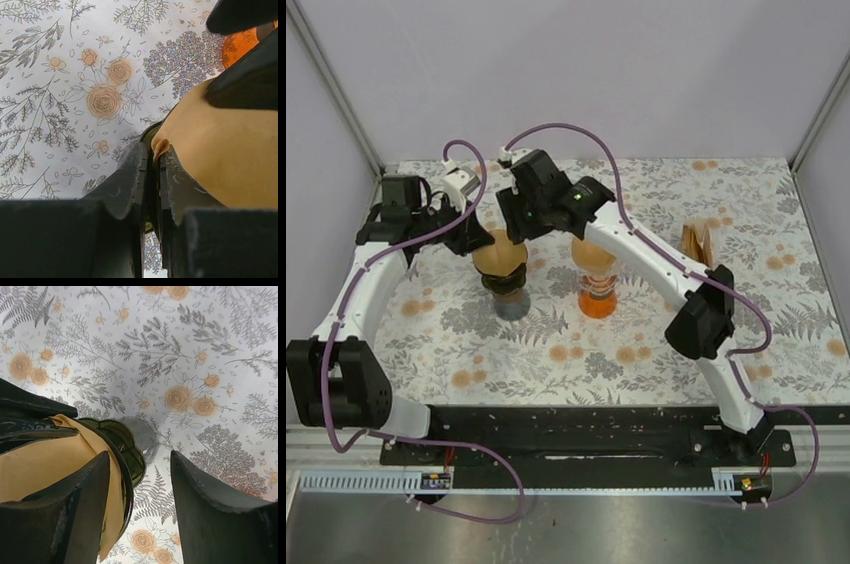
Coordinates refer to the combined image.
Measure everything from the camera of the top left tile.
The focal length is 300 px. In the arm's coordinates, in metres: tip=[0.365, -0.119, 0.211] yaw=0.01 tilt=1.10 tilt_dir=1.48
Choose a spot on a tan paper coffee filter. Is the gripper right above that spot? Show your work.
Tan paper coffee filter: pixel (256, 157)
Going straight down, the gripper lands at: (153, 152)
Offset right in the image ≈ 0.053 m
Offset up in the image ≈ -0.002 m
Image right, in the arm's axes = (cos(yaw), sin(yaw)) = (cos(0.01), sin(0.01)) = (1.000, 0.010)
Image up, in the arm's axes = (-sin(yaw), cos(yaw)) = (-0.010, 1.000)
Move = offset right × image right + offset up × image up = 0.053 × (1.000, 0.010) + (-0.002) × (-0.010, 1.000) = (0.053, -0.001) m
New position = tip + move = (0.365, -0.119) + (0.053, -0.001) = (0.418, -0.120) m
Length of the move = √(0.053² + (-0.001)²) = 0.053 m
Lined up (within 0.02 m)? 0.053 ≥ 0.02, so no
